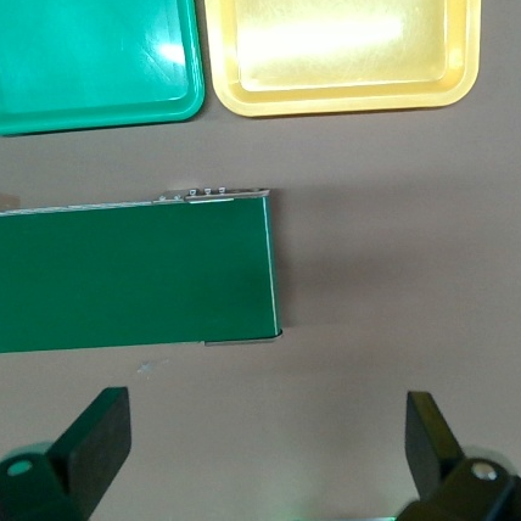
Tell me how far into the scene the long dark-green conveyor belt sits, measured from the camera.
Answer: 47.9 cm
Relative to the gripper, is the long dark-green conveyor belt on the left? (yes/no)
Answer: Yes
After going 70 cm forward, am I still short of the yellow tray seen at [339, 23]? (yes/no)
Answer: No
Operator check: the yellow tray left or right of TCP?
Answer: Right
Robot, how far up or down in your own frame do you need to shift to line up with the yellow tray?
Answer: Up: 23.3 cm
